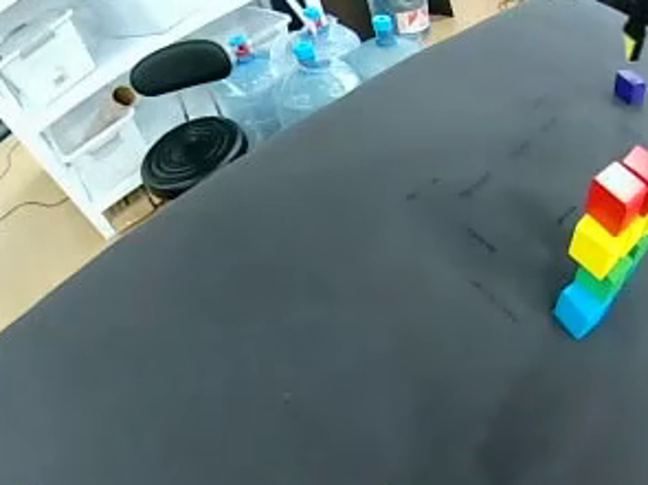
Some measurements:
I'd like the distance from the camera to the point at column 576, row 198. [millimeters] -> 398 mm
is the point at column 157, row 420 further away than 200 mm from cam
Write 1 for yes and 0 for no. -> 1
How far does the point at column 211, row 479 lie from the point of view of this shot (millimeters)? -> 291 mm
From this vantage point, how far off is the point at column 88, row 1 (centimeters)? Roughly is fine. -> 128 cm
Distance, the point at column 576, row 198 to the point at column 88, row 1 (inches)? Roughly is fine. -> 60 in
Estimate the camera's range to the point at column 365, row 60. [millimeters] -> 1358 mm
